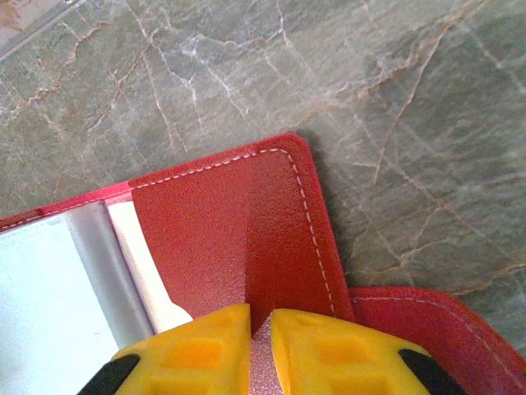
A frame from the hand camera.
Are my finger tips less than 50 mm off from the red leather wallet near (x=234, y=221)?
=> Yes.
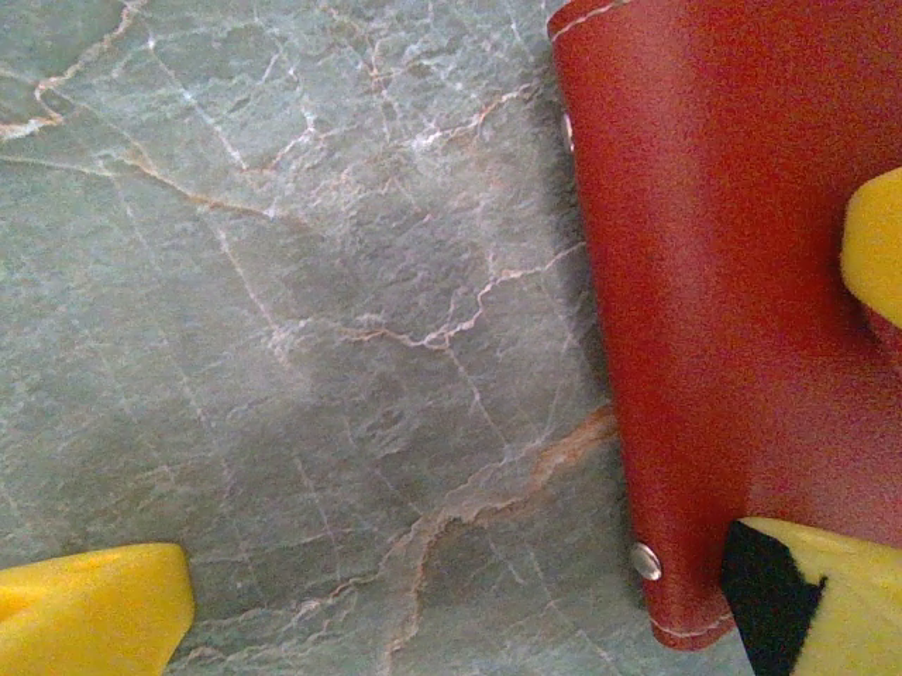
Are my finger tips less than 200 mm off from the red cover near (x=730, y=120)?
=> Yes.
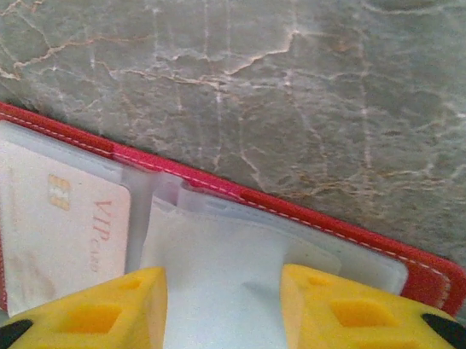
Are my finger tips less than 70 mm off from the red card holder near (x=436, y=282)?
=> Yes.
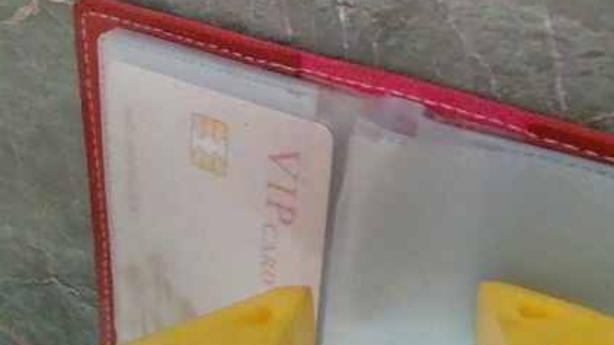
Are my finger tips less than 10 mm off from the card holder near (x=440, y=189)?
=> No.
